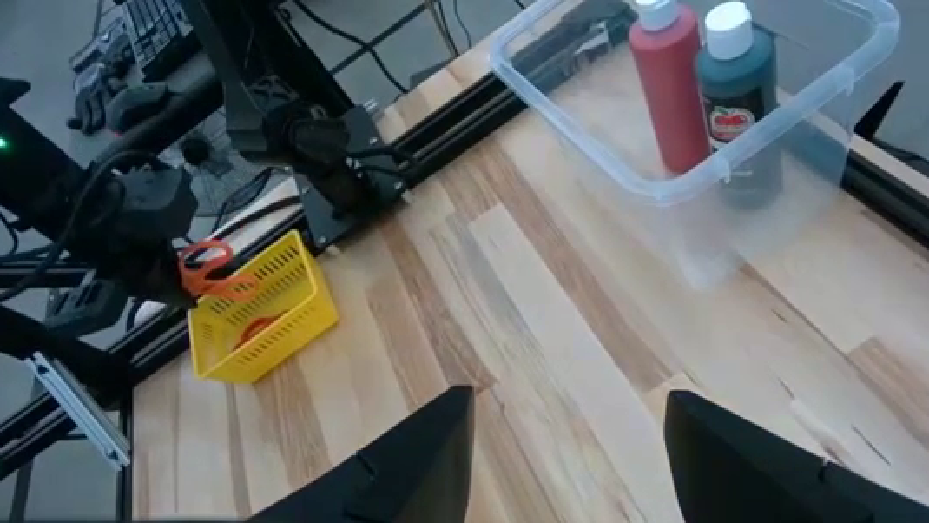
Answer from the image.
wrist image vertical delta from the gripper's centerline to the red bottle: up by 4 in
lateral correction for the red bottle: right
